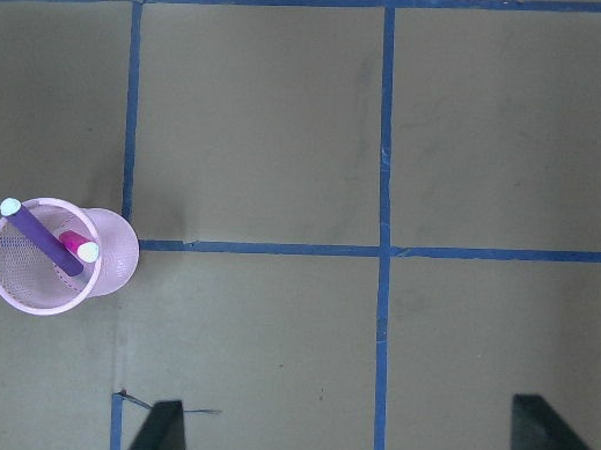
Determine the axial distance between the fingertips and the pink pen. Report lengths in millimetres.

The axial distance from the jaws to the pink pen is 280 millimetres.

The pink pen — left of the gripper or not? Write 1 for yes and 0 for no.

1

